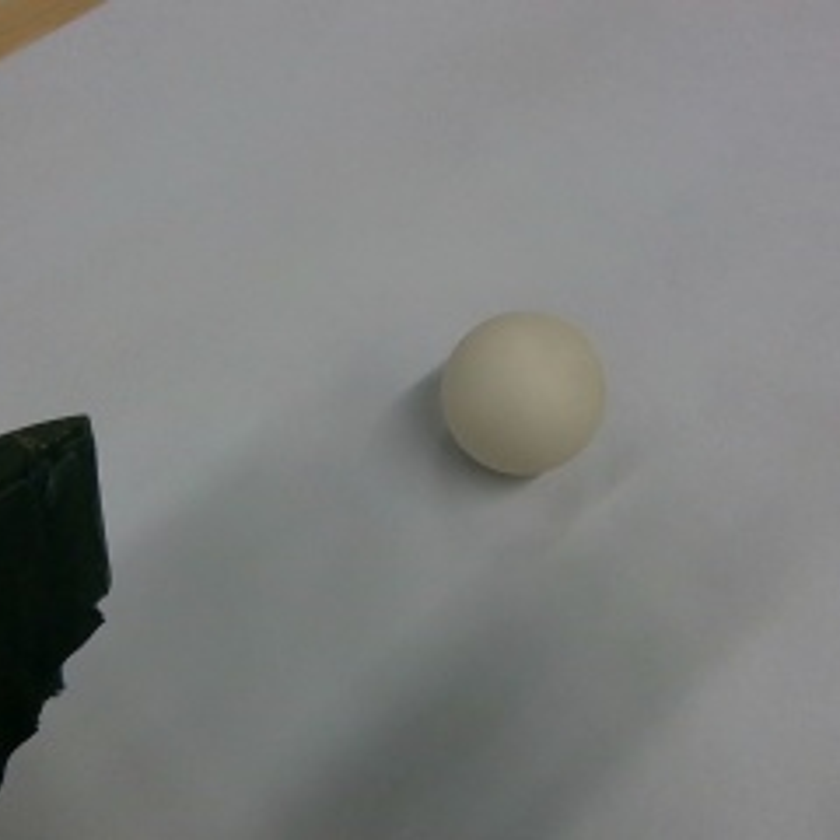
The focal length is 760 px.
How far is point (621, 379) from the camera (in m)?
0.213
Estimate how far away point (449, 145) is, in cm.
25.7
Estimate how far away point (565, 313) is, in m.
0.224
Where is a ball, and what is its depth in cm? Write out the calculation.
Position in the image: (523, 397)
Edge pixels: (439, 395), (603, 395)
Span in the image = 603 - 439 = 164 px
Real span ≈ 3.9 cm
Depth = focal length * real span / span in the image = 760 * 3.9 / 164 = 18.1 cm
